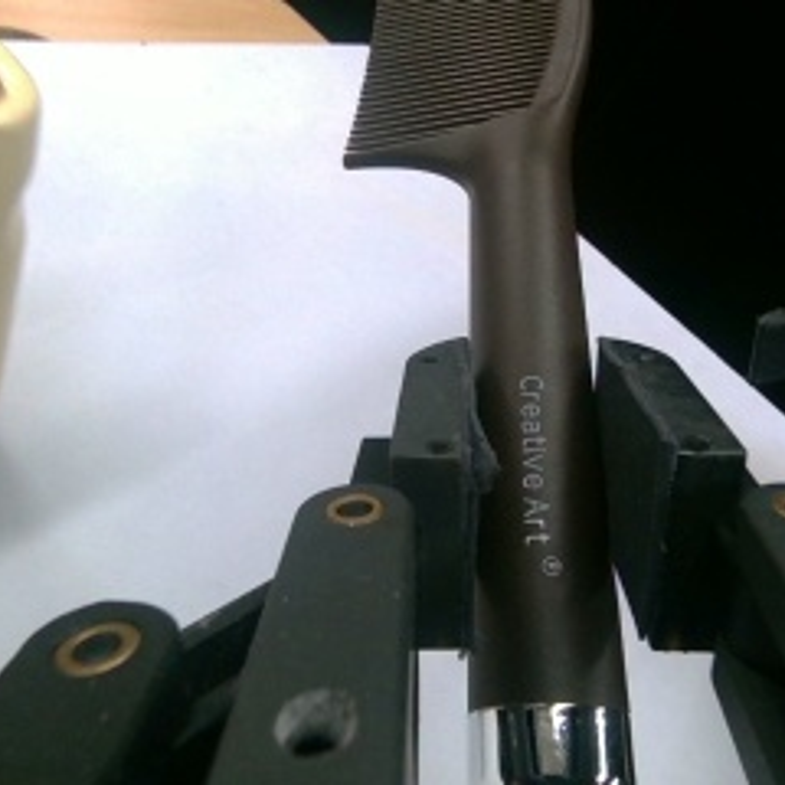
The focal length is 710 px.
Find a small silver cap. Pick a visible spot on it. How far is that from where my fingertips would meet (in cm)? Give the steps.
Where the fingertips would meet: pixel (524, 405), depth ≈ 11.2 cm
Small silver cap: pixel (560, 744), depth ≈ 7.6 cm
Ahead = object depth - fingertip depth = 7.6 - 11.2 = -3.6 cm
Right of the fingertips ≈ 0.1 cm
Down from the fingertips ≈ 3.6 cm
Total distance = sqrt(ahead^2 + right^2 + down^2) = sqrt((-3.6)^2 + 0.1^2 + 3.6^2) = 5.1 cm
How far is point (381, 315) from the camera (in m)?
0.335
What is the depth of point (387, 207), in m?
0.399
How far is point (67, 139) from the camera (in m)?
0.304
